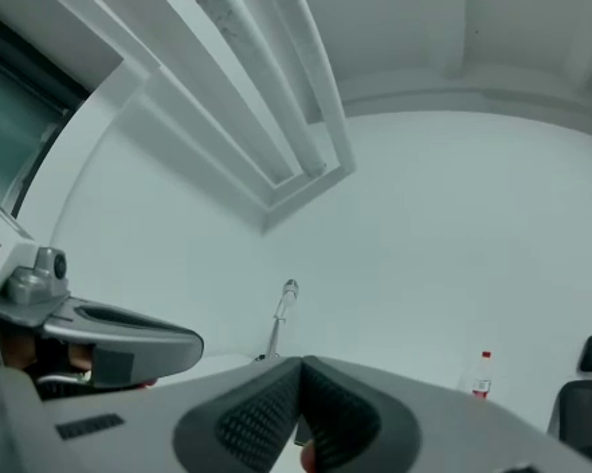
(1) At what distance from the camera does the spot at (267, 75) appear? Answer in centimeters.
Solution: It's roughly 72 centimeters from the lens.
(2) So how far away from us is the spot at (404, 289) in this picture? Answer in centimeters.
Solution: Looks like 79 centimeters.
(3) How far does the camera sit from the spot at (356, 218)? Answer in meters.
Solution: 1.03 meters.
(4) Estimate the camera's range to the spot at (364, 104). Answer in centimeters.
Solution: It's roughly 156 centimeters from the lens.
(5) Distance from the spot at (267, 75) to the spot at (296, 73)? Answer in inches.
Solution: Around 45 inches.
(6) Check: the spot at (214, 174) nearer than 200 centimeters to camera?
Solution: Yes.
